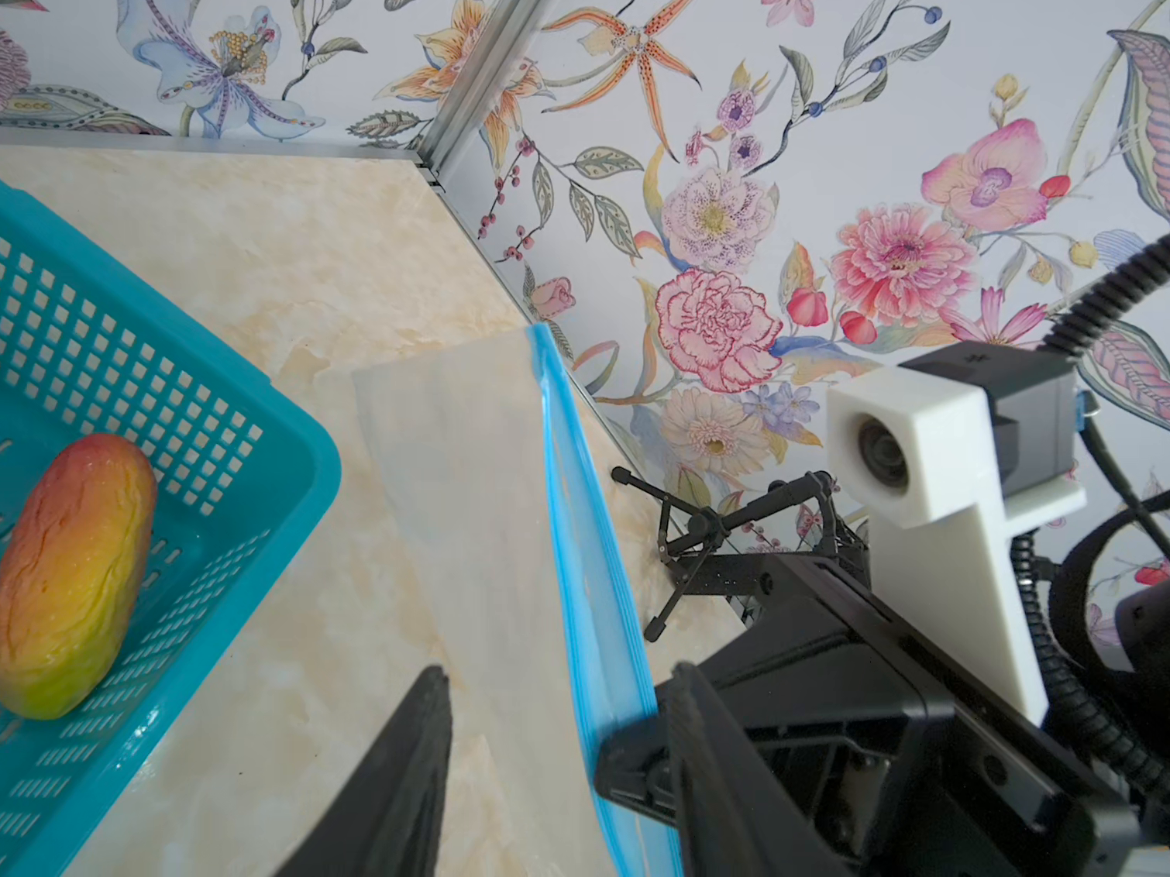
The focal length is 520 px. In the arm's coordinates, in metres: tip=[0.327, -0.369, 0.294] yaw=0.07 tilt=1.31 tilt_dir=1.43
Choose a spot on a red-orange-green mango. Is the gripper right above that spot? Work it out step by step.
Red-orange-green mango: at (68, 574)
Spot straight below the gripper: (208, 844)
Offset right in the image ≈ -0.103 m
Offset up in the image ≈ 0.077 m
Image right, in the arm's axes = (cos(yaw), sin(yaw)) = (cos(0.07), sin(0.07)) = (0.998, 0.070)
Image up, in the arm's axes = (-sin(yaw), cos(yaw)) = (-0.070, 0.998)
Move = offset right × image right + offset up × image up = -0.103 × (0.998, 0.070) + 0.077 × (-0.070, 0.998) = (-0.108, 0.070) m
Target = tip + move = (0.327, -0.369) + (-0.108, 0.070) = (0.219, -0.299) m
Distance to move = √((-0.108)² + 0.070²) = 0.129 m
Lined up (within 0.02 m)? 0.129 ≥ 0.02, so no
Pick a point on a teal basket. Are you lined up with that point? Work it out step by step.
Teal basket: at (309, 447)
Spot straight below the gripper: (208, 844)
Offset right in the image ≈ -0.037 m (measured parallel to the ground, though from here the point appears right of the landing spot)
Offset up in the image ≈ 0.143 m
Image right, in the arm's axes = (cos(yaw), sin(yaw)) = (cos(0.07), sin(0.07)) = (0.998, 0.070)
Image up, in the arm's axes = (-sin(yaw), cos(yaw)) = (-0.070, 0.998)
Move = offset right × image right + offset up × image up = -0.037 × (0.998, 0.070) + 0.143 × (-0.070, 0.998) = (-0.047, 0.140) m
Target = tip + move = (0.327, -0.369) + (-0.047, 0.140) = (0.280, -0.229) m
Distance to move = √((-0.047)² + 0.140²) = 0.148 m
Lined up (within 0.02 m)? 0.148 ≥ 0.02, so no
